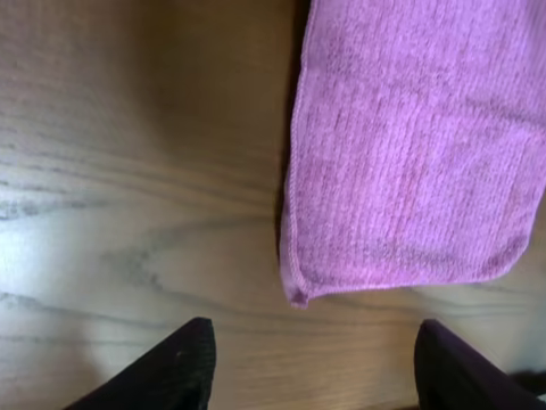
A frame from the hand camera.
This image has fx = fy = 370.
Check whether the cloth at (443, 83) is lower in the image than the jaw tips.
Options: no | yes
no
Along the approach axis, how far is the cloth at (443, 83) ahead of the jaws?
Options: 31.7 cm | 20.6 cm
20.6 cm
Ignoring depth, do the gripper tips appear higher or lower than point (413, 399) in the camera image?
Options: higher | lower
higher
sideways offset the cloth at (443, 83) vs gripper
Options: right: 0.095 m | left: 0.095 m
right: 0.095 m
